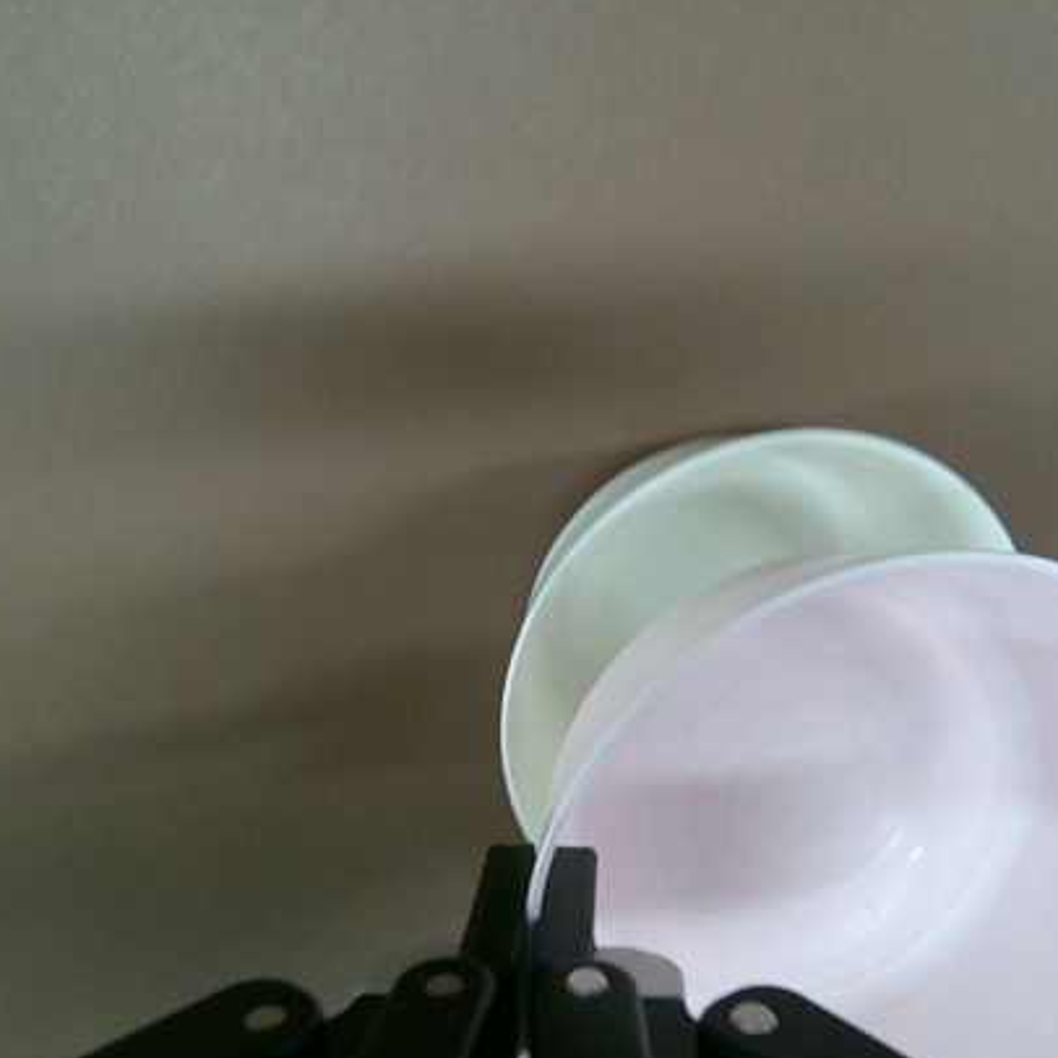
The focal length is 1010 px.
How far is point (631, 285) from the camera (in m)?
0.224
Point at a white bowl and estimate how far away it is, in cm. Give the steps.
Position in the image: (707, 512)
Opposite edges: (503, 701), (912, 452)
Apparent span = sqrt((912 - 503)^2 + (701 - 452)^2) = 479 px
Real span: about 11.2 cm
Distance from the camera = focal length * real span / apparent span = 1010 * 11.2 / 479 = 23.6 cm
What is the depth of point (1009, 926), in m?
0.197
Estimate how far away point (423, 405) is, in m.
0.223
